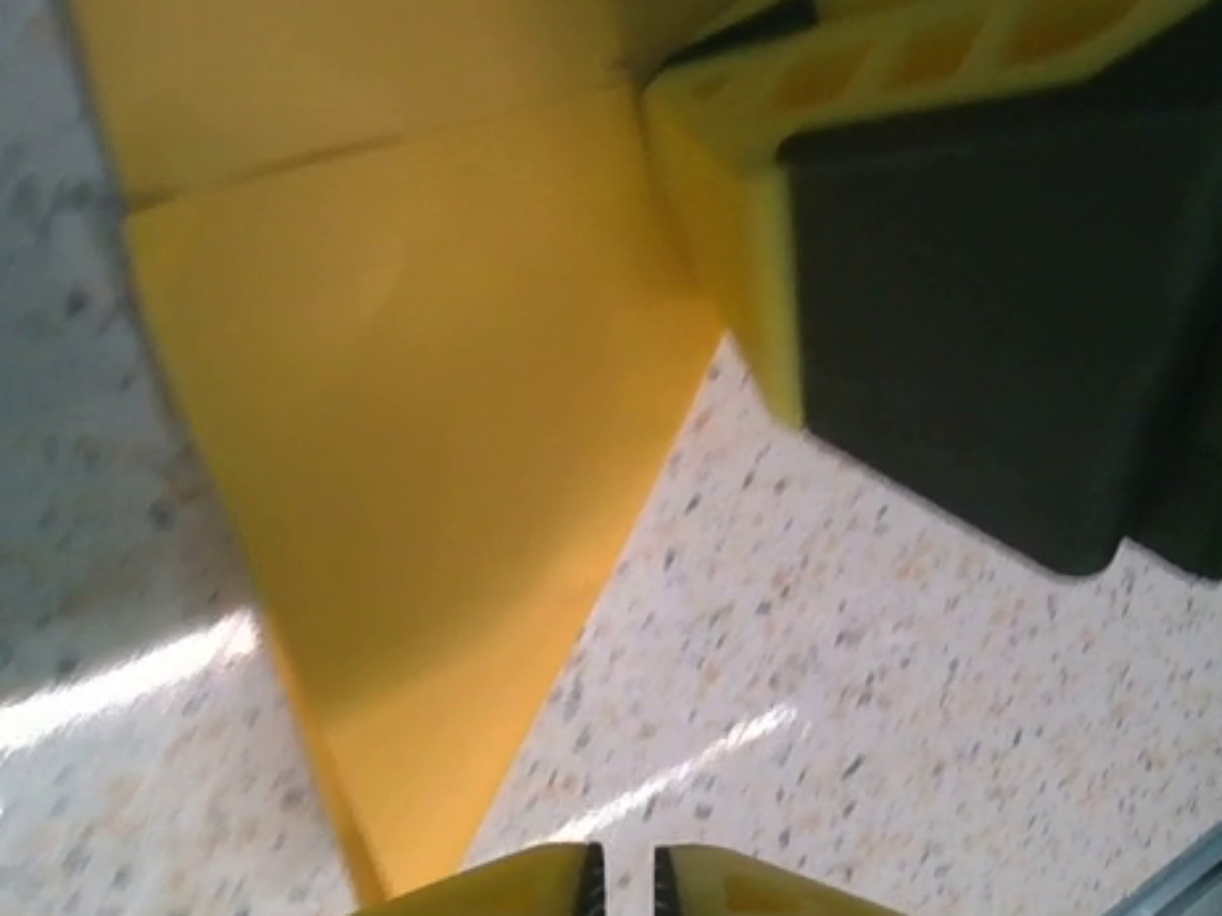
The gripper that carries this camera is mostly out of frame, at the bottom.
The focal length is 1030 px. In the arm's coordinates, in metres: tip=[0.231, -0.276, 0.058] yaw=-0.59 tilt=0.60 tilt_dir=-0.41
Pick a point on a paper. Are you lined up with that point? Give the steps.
Paper: pixel (431, 413)
Going straight down, the gripper lands at: (422, 671)
Gap right in the image ≈ 0.004 m
Gap up in the image ≈ 0.033 m
Image right, in the arm's axes = (cos(yaw), sin(yaw)) = (cos(-0.59), sin(-0.59)) = (0.831, -0.556)
Image up, in the arm's axes = (-sin(yaw), cos(yaw)) = (0.556, 0.831)
Move = gap right × image right + gap up × image up = 0.004 × (0.831, -0.556) + 0.033 × (0.556, 0.831) = (0.022, 0.025) m
Target = tip + move = (0.231, -0.276) + (0.022, 0.025) = (0.253, -0.251) m
Distance to move = √(0.022² + 0.025²) = 0.033 m
Lined up (within 0.02 m)? 0.033 ≥ 0.02, so no
